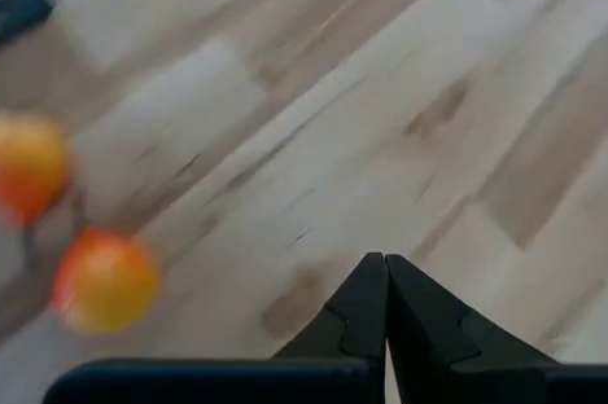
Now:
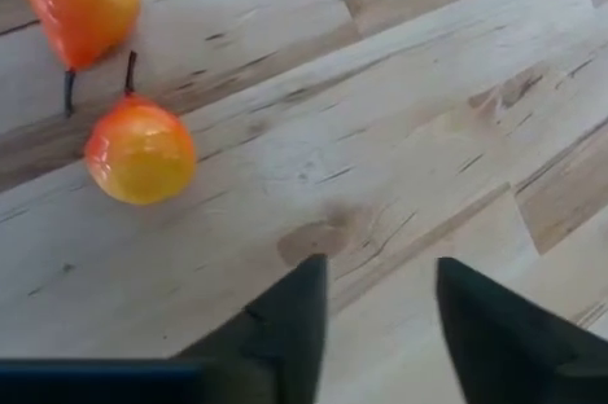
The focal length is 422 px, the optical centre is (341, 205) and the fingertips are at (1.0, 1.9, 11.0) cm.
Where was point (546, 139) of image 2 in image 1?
[494, 139]
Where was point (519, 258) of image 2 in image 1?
[502, 261]
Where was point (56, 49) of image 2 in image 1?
[5, 215]
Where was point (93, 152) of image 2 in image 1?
[60, 297]
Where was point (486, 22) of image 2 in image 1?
[398, 53]
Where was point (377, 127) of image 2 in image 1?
[324, 183]
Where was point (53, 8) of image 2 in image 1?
out of view
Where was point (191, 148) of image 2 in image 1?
[151, 263]
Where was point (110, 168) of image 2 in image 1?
[79, 307]
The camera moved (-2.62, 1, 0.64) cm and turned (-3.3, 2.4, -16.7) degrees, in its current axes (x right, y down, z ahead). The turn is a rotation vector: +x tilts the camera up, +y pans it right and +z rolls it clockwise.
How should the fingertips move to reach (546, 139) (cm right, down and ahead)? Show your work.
Same point in image 1: (494, 139)
Lens distortion: small
With the camera's turn undone = (494, 139) rotated by (3.3, -2.4, 16.7) degrees = (491, 159)
Disparity in x = 491 - 546 = -55 px
Pixels from centre = 491 - 341 = 150 px
Depth = (focal length * move right - pixels from centre * move ahead) / disparity = (422 * (-2.62) - 150 * 0.64) / (-55) = (-1105.64 - 96) / (-55) = -1201.64 / (-55) = 21.8 cm
Right of the camera = (x - centre x) * depth / focal length = (546 - 341) * 21.8 / 422 = 10.6 cm
Down from the camera = (y - centre y) * depth / focal length = (139 - 205) * 21.8 / 422 = -3.4 cm
From the fingertips = (right, down, depth) - fingertips = (10.6, -3.4, 21.8) - (1.0, 1.9, 11.0) = (9.6, -5.3, 10.8) cm
Between the fingers? no
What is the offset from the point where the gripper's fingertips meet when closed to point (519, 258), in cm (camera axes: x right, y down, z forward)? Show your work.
Same point in image 1: (502, 261)
Lens distortion: small
With the camera's turn undone = (502, 261) rotated by (3.3, -2.4, 16.7) degrees = (462, 276)
Disparity in x = 462 - 519 = -57 px
Pixels from centre = 462 - 341 = 121 px
Depth = (focal length * move right - pixels from centre * move ahead) / disparity = (422 * (-2.62) - 121 * 0.64) / (-57) = (-1105.64 - 77.44) / (-57) = -1183.08 / (-57) = 20.8 cm
Right of the camera = (x - centre x) * depth / focal length = (519 - 341) * 20.8 / 422 = 8.8 cm
Down from the camera = (y - centre y) * depth / focal length = (258 - 205) * 20.8 / 422 = 2.6 cm
From the fingertips = (right, down, depth) - fingertips = (8.8, 2.6, 20.8) - (1.0, 1.9, 11.0) = (7.8, 0.7, 9.8) cm
Between the fingers? no
